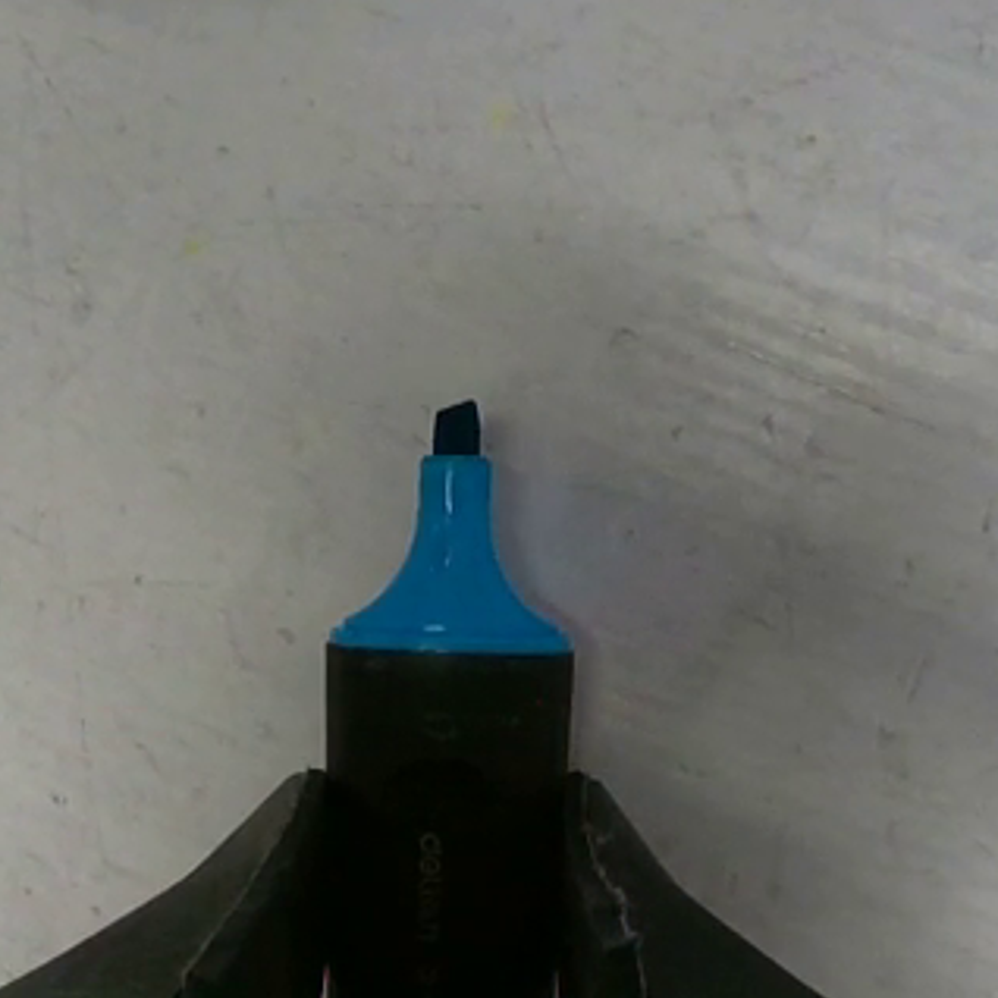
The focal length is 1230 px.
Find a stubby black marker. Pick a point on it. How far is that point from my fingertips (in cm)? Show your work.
Where the fingertips would meet: at (447, 811), depth ≈ 14.9 cm
Stubby black marker: at (447, 673), depth ≈ 13.1 cm
Forward = object depth − fingertip depth = 13.1 − 14.9 = -1.8 cm
Right of the fingertips ≈ 0.1 cm
Down from the fingertips ≈ -1.7 cm
Distance = √(forward² + right² + down²) = √((-1.8)² + 0.1² + (-1.7)²) = 2.5 cm
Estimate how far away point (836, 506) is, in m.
0.137
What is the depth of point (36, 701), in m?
0.172
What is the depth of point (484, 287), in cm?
14.5
